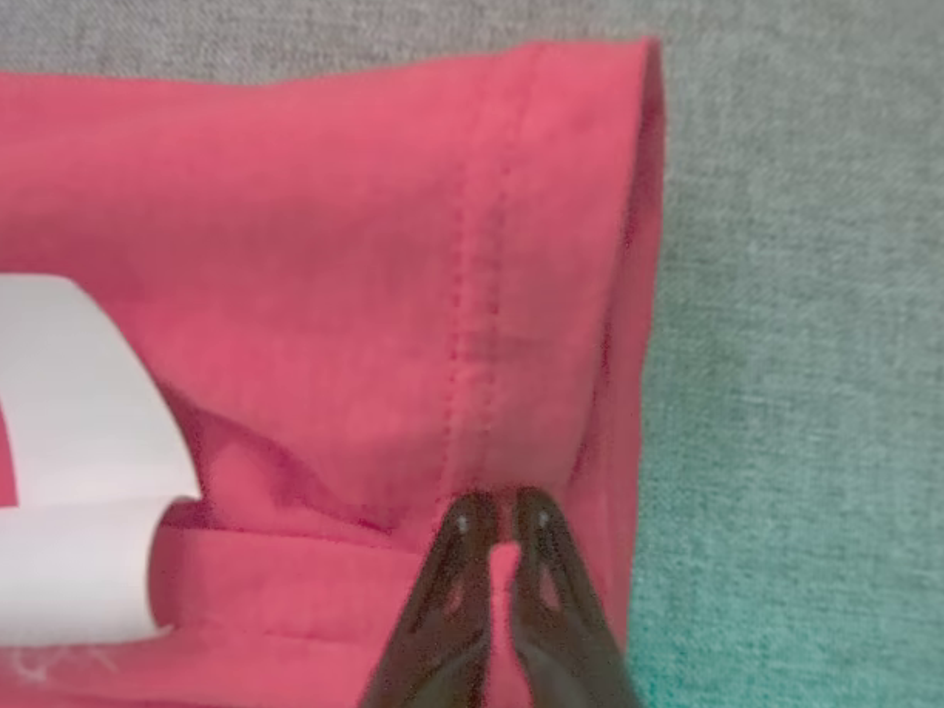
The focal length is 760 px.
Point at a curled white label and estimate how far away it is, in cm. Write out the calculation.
Position in the image: (42, 454)
Opposite edges: (64, 277), (66, 644)
Apparent span = sqrt((66 - 64)^2 + (644 - 277)^2) = 367 px
Physical span ≈ 4.8 cm
Distance = focal length * physical span / apparent span = 760 * 4.8 / 367 = 9.9 cm
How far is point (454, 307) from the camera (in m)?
0.09
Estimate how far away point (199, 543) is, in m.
0.10
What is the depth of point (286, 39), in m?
0.12
